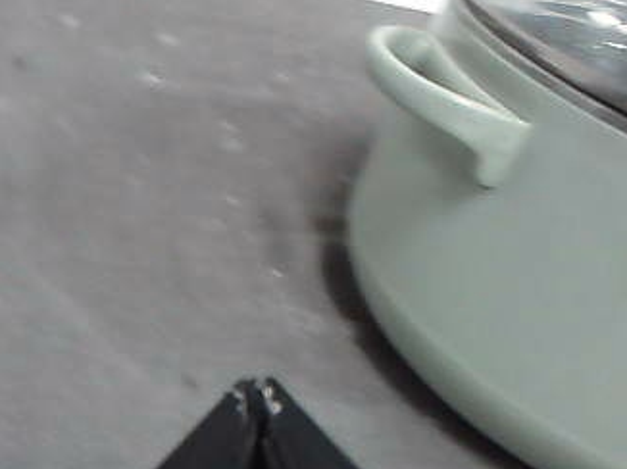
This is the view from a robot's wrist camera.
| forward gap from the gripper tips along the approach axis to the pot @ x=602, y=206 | 13 cm |
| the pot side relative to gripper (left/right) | right |
